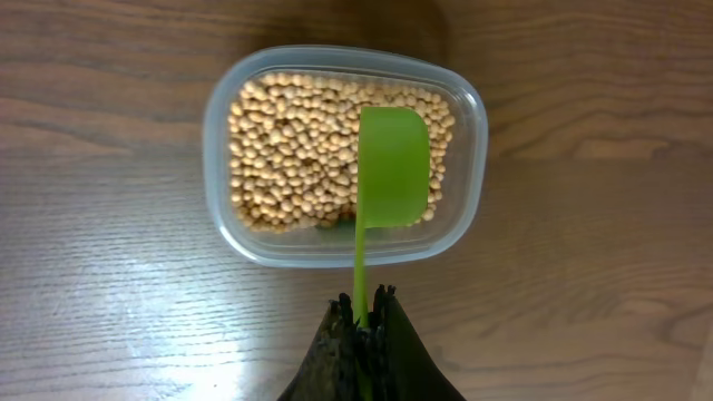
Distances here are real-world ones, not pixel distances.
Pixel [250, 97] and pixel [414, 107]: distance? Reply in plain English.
The distance separating pixel [250, 97] and pixel [414, 107] is roughly 3.9 in.

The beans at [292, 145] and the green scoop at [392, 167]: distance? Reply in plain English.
The distance separating the beans at [292, 145] and the green scoop at [392, 167] is roughly 4.1 in.

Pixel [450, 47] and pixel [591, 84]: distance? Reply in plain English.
The distance separating pixel [450, 47] and pixel [591, 84] is roughly 5.7 in.

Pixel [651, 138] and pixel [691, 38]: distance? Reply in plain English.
The distance separating pixel [651, 138] and pixel [691, 38] is roughly 3.8 in.

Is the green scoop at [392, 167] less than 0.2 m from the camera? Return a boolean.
true

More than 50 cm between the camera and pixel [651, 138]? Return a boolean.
false

